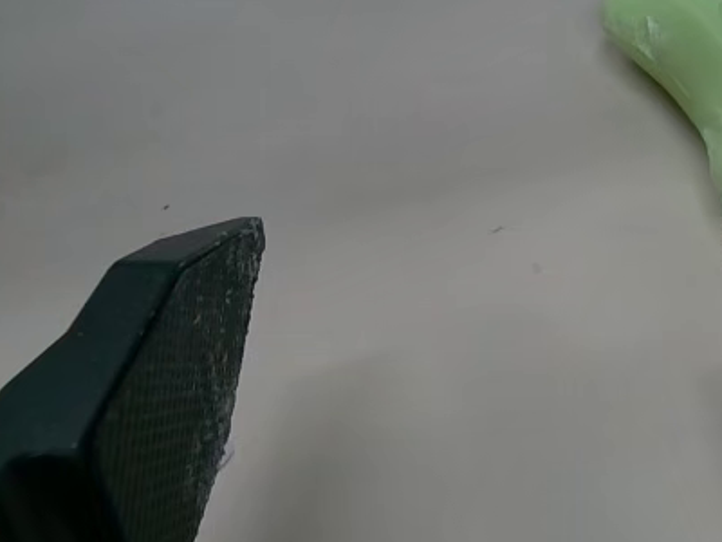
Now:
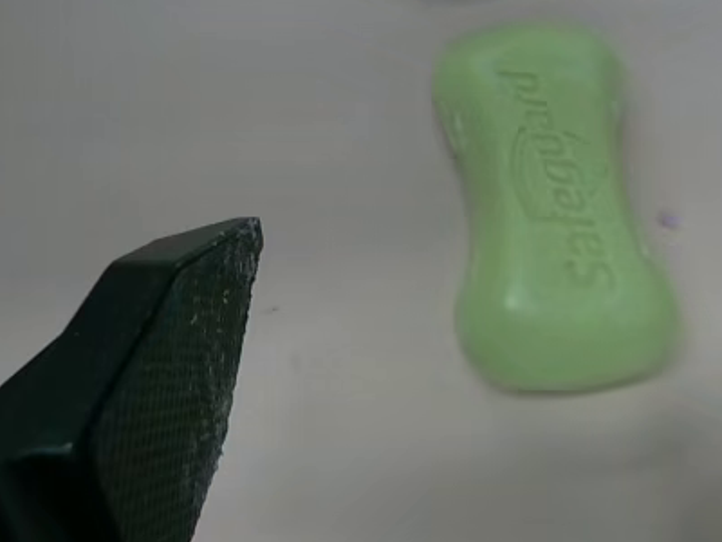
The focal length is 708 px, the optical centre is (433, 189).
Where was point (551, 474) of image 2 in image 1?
out of view
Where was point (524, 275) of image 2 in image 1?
out of view
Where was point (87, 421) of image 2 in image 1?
on the gripper
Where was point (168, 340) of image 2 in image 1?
on the gripper
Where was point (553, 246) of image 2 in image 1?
out of view
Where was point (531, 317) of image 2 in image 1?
out of view
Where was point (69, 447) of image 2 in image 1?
on the gripper
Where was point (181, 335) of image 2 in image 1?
on the gripper
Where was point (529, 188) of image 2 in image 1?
out of view
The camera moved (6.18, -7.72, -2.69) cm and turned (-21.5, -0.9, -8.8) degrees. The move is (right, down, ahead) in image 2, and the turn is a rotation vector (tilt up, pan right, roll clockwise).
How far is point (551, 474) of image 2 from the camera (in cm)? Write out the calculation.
In image 1: out of view, so can't triangulate
Estimated depth ≈ 14.4 cm
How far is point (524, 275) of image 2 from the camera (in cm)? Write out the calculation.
In image 1: out of view, so can't triangulate
Estimated depth ≈ 15.7 cm
